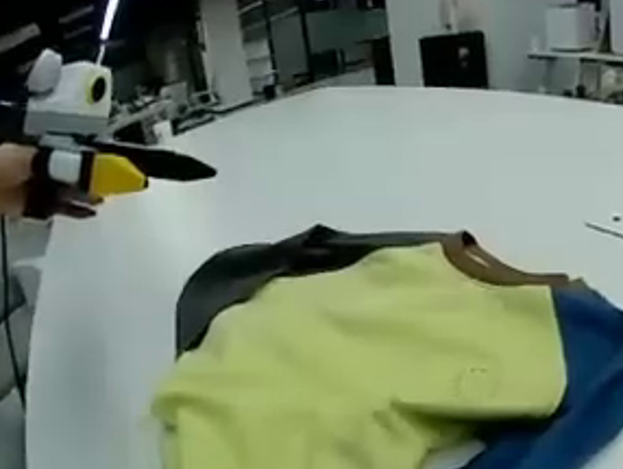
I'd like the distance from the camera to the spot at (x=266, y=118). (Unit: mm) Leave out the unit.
1462
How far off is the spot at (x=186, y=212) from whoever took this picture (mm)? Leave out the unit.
734
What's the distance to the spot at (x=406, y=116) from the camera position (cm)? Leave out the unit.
103.1
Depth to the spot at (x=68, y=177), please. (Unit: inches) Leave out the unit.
12.7
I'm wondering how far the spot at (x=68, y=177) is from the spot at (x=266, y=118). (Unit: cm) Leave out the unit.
118.4
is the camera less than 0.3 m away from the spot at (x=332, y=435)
yes
